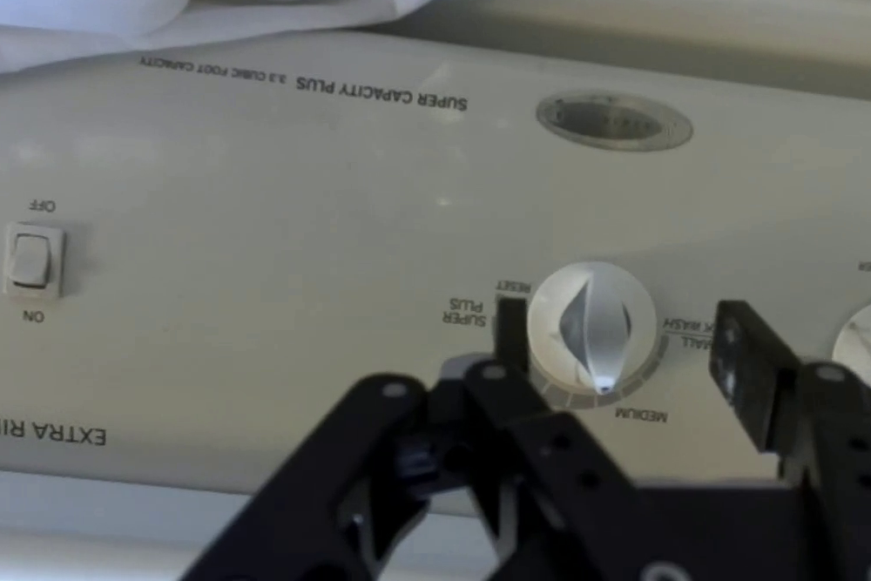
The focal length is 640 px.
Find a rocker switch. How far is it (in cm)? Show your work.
Location: (30, 259)
Edge pixels: (30, 297), (36, 226)
Size in the image = sqrt((36 - 30)^2 + (297 - 226)^2) = 71 px
Physical size ≈ 2.1 cm
Depth = focal length * physical size / size in the image = 640 * 2.1 / 71 = 18.9 cm
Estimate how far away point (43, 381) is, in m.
0.194
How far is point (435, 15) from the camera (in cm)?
22.0
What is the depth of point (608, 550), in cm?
7.3
